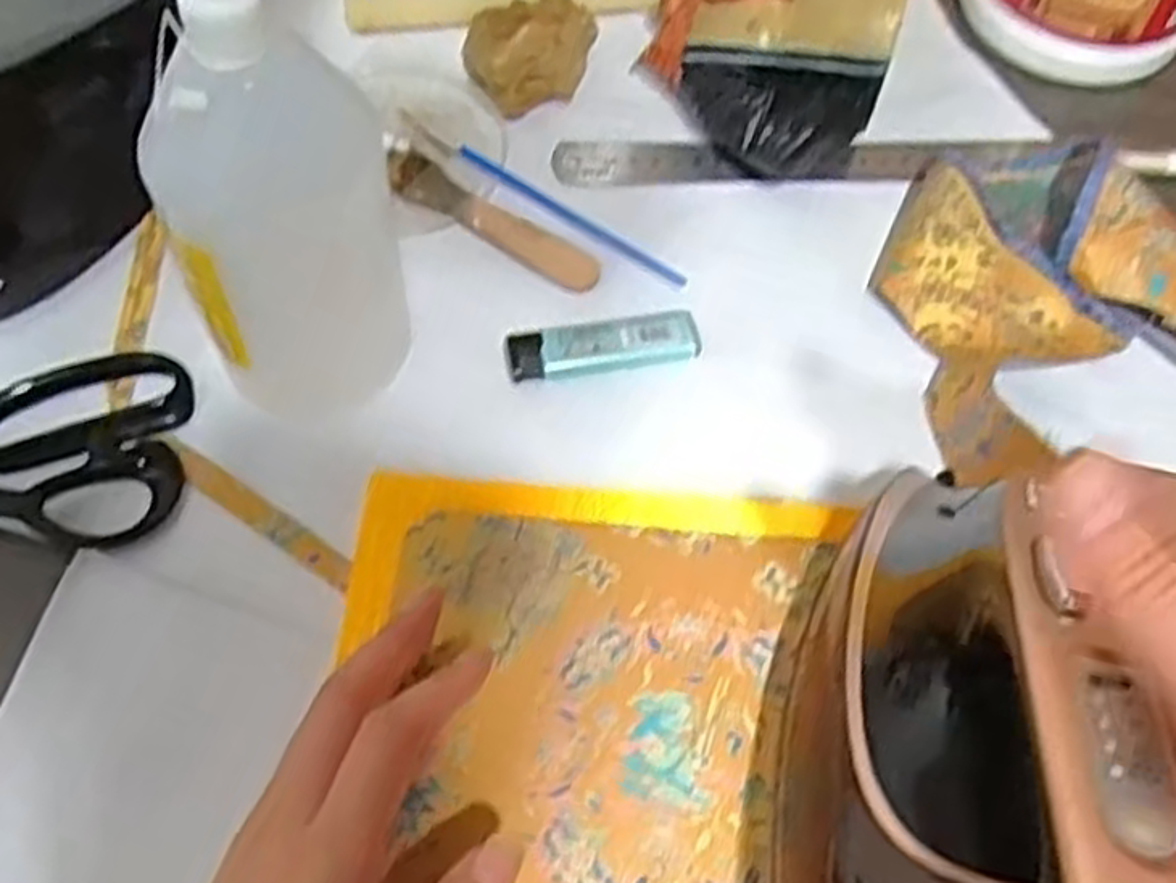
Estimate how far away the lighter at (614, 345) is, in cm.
45.1
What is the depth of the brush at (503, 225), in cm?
47.6
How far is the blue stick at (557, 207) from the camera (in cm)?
48.8
